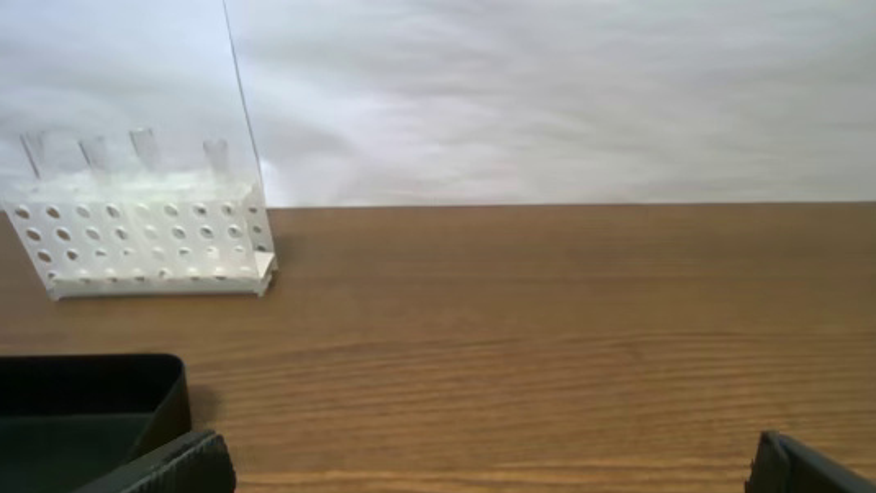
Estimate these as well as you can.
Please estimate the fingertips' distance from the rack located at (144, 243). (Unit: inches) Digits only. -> 17.2
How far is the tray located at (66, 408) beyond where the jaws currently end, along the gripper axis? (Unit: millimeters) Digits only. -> 150
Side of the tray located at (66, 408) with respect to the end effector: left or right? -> left
